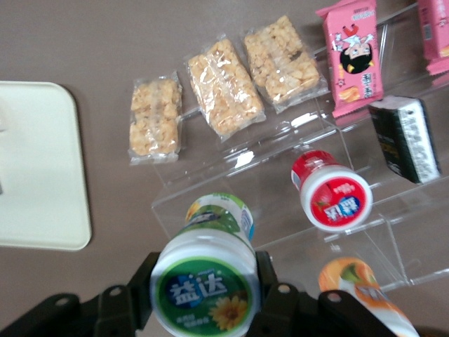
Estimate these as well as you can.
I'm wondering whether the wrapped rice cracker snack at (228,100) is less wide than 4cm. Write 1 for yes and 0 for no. 0
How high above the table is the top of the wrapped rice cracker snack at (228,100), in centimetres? 6cm
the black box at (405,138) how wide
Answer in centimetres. 5cm
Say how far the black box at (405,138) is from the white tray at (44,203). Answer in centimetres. 50cm
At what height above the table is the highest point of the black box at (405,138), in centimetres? 14cm
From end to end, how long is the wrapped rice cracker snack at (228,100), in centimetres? 11cm
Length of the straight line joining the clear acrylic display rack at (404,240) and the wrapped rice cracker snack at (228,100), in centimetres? 34cm
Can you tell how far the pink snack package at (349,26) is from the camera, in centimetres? 28cm
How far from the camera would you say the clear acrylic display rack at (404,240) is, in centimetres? 41cm
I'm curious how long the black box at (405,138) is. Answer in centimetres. 8cm
